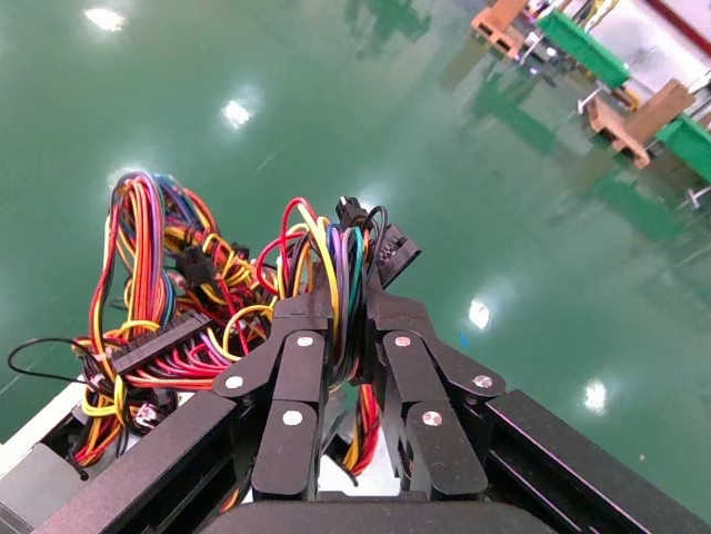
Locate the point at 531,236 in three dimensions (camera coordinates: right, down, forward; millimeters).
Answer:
(1075, -187, 3085)

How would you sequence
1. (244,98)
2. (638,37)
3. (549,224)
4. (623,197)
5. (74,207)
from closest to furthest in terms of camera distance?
(74,207) → (244,98) → (549,224) → (623,197) → (638,37)

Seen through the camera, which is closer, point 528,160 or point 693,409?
point 693,409

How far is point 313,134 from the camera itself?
2.467 m

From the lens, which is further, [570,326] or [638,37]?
[638,37]

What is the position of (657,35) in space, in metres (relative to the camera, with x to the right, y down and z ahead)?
(3.493, -2.697, 5.950)

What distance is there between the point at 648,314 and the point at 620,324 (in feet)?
1.455

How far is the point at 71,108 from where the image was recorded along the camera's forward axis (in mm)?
1660

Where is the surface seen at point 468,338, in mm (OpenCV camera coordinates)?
(475, 306, 2111)

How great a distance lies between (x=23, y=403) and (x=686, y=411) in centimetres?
308.2

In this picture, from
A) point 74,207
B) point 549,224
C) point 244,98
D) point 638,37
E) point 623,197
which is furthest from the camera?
point 638,37

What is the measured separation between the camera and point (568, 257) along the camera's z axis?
3.167 m

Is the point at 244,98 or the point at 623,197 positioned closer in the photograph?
the point at 244,98

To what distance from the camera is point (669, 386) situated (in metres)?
2.806

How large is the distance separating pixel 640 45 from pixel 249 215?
20.233ft

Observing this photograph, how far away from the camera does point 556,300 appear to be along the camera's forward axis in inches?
107.65

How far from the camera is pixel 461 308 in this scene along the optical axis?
7.267 ft

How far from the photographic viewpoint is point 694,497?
7.480ft

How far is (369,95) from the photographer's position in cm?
310.5

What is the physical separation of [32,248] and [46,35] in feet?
3.541

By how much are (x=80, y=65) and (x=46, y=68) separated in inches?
5.59

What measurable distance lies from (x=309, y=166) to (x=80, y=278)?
4.018 feet

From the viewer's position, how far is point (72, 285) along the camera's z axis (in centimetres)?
127.2
